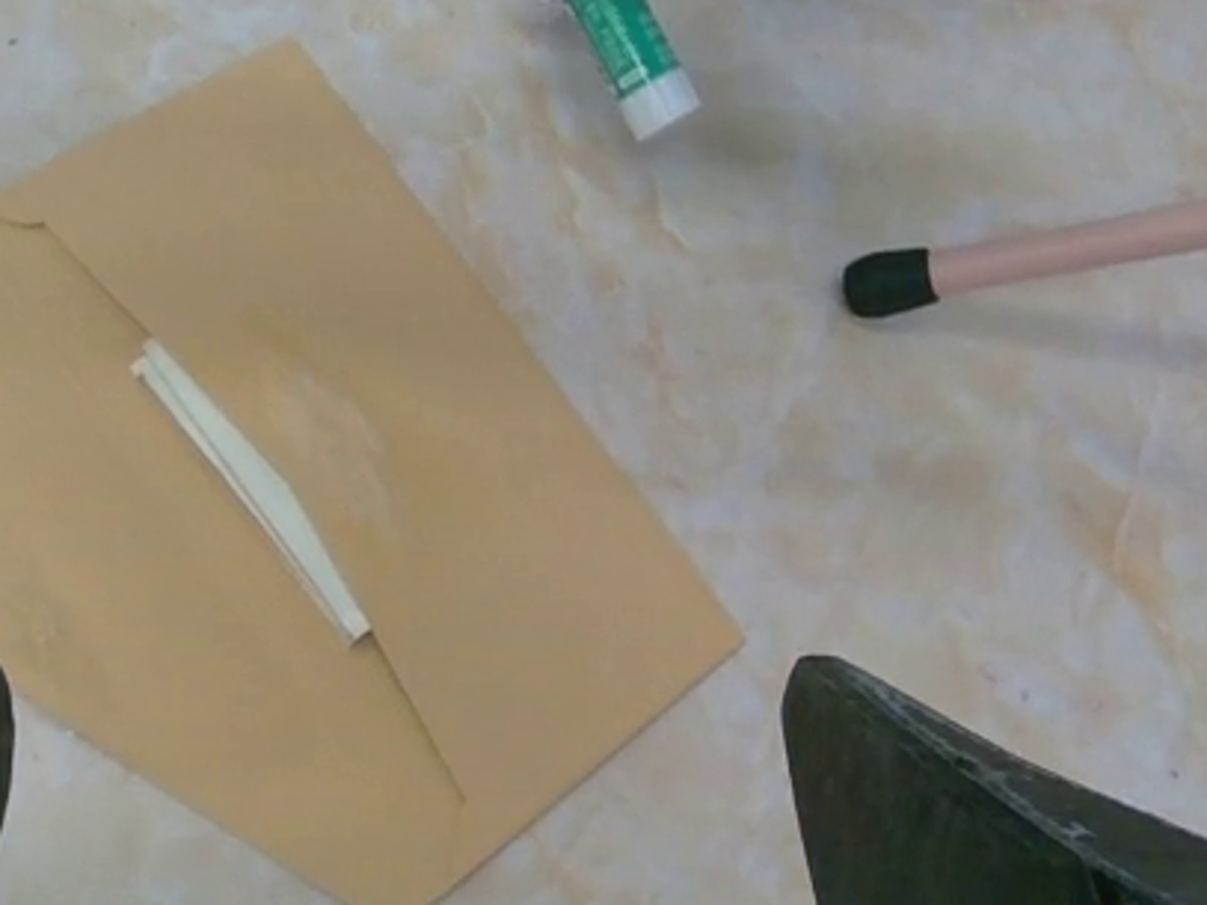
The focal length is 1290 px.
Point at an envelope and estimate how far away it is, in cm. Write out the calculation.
Pixel: (226, 238)
Edges: (20, 181), (513, 835)
Size in the image = sqrt((513 - 20)^2 + (835 - 181)^2) = 819 px
Actual size ≈ 21.9 cm
Depth = focal length * actual size / size in the image = 1290 * 21.9 / 819 = 34.5 cm
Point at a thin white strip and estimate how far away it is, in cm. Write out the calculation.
Pixel: (194, 407)
Edges: (145, 347), (370, 627)
Size in the image = sqrt((370 - 145)^2 + (627 - 347)^2) = 359 px
Actual size ≈ 9.6 cm
Depth = focal length * actual size / size in the image = 1290 * 9.6 / 359 = 34.5 cm
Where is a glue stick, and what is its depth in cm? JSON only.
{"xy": [639, 60], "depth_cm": 34.2}
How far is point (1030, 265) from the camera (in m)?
0.36
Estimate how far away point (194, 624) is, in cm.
33.1
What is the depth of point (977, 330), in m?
0.41
